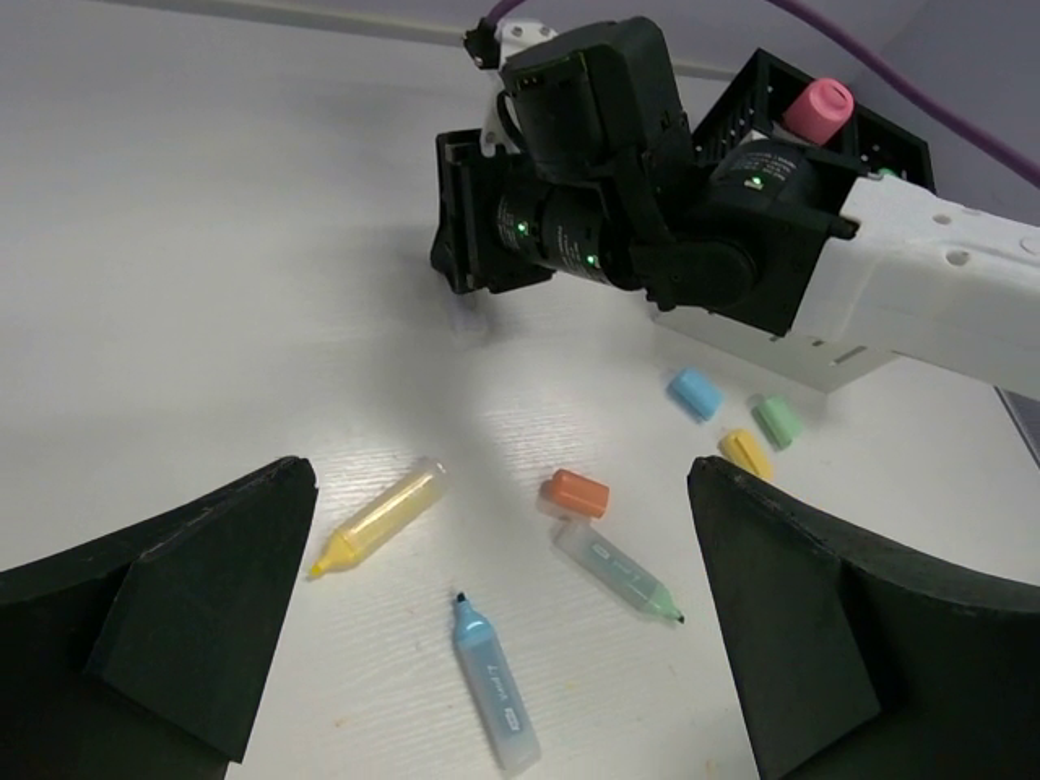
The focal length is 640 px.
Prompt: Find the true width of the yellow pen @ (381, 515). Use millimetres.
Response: about 24 mm

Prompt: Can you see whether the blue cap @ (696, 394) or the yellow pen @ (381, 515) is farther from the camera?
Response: the blue cap

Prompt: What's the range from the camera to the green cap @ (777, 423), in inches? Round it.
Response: about 21 in

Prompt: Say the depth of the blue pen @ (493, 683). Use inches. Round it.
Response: about 14 in

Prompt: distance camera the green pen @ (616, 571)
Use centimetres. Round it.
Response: about 42 cm

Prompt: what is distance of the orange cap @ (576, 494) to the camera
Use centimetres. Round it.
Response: about 43 cm

